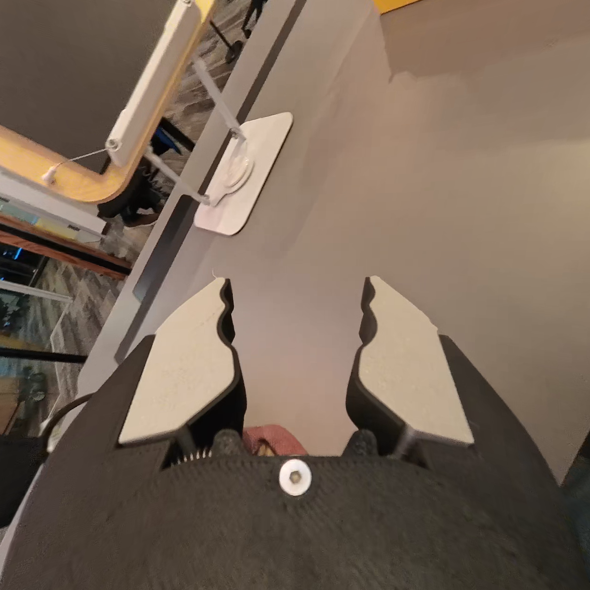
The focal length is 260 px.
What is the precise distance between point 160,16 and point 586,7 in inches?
16.65

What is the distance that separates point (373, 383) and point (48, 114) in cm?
44.9

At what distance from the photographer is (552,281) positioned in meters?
0.174

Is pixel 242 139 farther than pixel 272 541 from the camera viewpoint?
Yes

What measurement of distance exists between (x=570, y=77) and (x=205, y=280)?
1.496 ft

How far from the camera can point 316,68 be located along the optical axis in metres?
0.426

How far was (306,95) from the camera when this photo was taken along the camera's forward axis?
1.373ft

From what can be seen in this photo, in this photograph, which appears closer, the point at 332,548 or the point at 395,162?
the point at 332,548

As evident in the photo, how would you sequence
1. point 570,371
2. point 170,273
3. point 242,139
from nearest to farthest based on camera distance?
point 570,371 < point 242,139 < point 170,273

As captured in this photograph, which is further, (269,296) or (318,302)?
(269,296)

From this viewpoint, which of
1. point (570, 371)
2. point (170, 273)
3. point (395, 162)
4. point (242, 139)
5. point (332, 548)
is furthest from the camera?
point (170, 273)

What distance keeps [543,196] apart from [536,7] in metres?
0.200

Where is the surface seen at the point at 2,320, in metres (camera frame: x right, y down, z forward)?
(-5.339, 0.474, 4.747)

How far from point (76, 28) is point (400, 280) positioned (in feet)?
1.523

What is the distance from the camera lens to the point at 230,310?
0.122 meters

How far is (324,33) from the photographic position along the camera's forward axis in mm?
444

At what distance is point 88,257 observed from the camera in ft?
5.659

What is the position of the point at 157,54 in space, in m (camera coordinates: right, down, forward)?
(-0.156, -0.273, 0.299)

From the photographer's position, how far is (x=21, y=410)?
304.3 cm

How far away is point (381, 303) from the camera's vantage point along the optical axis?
10.3 centimetres

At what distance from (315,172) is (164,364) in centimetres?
33.7

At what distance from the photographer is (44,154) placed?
30.5cm

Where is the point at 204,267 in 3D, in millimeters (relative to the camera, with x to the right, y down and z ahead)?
(-156, -47, 446)
